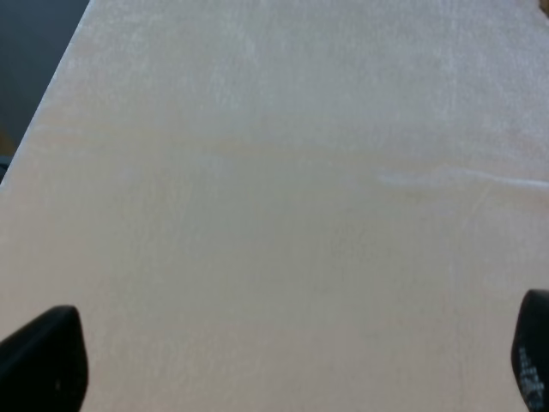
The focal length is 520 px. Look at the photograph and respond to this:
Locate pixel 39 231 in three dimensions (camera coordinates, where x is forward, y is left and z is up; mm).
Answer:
(380, 173, -16)

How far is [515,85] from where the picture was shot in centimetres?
46.9

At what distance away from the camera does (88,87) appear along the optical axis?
46.9cm

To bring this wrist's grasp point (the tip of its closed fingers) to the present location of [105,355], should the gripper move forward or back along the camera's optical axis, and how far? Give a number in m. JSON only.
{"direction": "back", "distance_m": 0.025}

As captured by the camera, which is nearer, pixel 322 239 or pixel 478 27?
pixel 322 239

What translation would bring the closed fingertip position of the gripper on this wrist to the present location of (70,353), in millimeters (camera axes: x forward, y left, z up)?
(-26, 42, 3)

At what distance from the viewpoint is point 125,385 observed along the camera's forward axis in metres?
0.11

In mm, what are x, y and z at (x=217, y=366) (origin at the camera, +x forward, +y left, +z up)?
(321, 38, -97)

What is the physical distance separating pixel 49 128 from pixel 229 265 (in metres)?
0.21

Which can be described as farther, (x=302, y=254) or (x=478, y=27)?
(x=478, y=27)

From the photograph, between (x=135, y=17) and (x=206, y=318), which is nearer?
(x=206, y=318)

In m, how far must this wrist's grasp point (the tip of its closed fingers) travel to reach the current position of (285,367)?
0.21

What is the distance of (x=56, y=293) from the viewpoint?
0.35 meters

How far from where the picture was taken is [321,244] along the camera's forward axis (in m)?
0.37

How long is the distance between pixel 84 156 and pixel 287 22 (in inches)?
9.58

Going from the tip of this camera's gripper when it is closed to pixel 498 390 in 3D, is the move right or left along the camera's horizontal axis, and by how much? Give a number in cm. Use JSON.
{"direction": "right", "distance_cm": 4.0}

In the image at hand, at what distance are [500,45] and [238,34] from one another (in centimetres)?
25.3

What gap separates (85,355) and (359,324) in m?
0.26

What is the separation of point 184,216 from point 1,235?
130 millimetres

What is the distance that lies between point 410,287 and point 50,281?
0.24 metres

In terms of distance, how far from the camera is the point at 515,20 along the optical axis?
52.8 centimetres

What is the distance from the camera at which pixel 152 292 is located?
1.149ft

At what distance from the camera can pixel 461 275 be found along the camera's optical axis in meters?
0.36

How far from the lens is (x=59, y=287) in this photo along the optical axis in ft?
1.16

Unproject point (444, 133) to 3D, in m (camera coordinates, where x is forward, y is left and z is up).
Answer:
(0.436, -0.138, 0.063)
